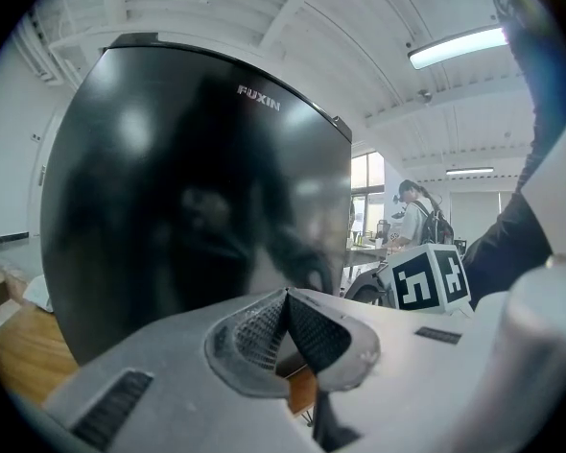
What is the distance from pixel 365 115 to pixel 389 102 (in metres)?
0.462

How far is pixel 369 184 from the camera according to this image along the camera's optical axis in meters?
5.392

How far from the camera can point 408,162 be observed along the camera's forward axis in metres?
2.709

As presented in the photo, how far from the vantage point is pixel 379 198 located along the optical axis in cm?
498.6

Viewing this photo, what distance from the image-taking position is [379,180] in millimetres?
5017

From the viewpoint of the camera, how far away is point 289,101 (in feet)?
0.525

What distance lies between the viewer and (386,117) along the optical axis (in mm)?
1556

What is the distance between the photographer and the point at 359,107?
1.678 meters

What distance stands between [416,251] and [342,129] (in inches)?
9.62

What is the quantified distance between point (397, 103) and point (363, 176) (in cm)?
473.8

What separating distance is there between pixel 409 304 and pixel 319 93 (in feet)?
6.970

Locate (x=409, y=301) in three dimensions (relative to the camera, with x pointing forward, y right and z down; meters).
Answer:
(0.111, 0.127, 0.078)

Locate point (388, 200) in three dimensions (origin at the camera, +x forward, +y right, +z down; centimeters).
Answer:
(453.4, 380.6, -92.1)

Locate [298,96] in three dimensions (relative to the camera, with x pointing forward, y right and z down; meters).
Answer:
(0.167, 0.023, -0.191)

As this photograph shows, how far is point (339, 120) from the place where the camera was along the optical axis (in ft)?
0.730

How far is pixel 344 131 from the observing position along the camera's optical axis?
9.31 inches
